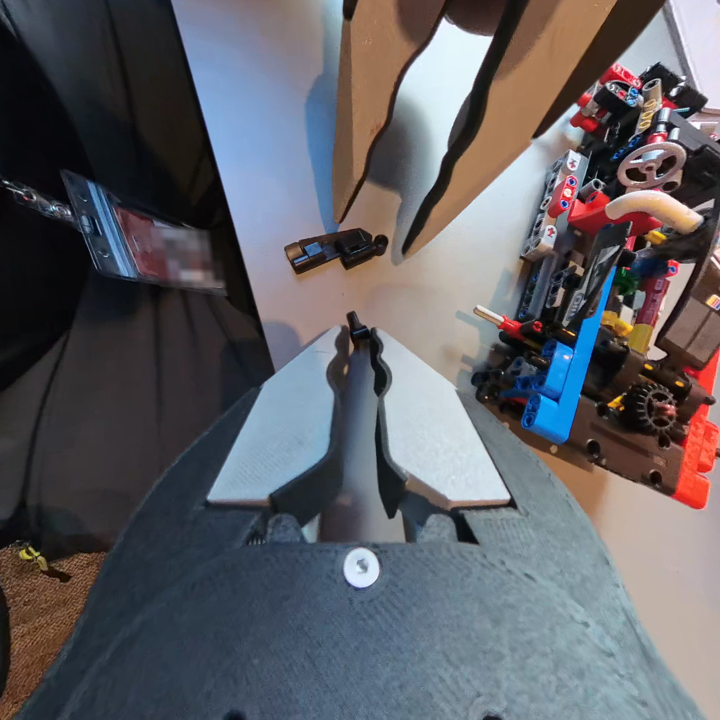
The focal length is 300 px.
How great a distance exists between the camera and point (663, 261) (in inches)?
5.62

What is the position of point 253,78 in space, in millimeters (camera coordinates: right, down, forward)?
(-57, -151, 162)

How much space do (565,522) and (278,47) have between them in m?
0.247

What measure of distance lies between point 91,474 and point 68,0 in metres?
0.276

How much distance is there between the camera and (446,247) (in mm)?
173

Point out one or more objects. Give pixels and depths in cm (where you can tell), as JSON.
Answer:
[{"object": "small black pin", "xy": [356, 327], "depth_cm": 15.2}, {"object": "hanging badge", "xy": [148, 237]}]

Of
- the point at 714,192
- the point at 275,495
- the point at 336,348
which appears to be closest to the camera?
the point at 275,495

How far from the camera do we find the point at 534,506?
63mm

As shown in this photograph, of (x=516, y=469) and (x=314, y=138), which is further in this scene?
(x=314, y=138)

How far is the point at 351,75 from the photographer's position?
101 mm

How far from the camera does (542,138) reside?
0.654 ft

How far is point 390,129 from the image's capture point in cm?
17.6

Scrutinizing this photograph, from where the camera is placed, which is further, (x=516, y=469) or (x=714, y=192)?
(x=714, y=192)

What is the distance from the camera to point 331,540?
0.455 ft

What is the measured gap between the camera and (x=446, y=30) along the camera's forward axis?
19.4 centimetres

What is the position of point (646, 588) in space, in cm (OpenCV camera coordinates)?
(16.1, 12.8, 16.9)

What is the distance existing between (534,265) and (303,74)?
0.171 m

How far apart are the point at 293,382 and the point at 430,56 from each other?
0.743 feet
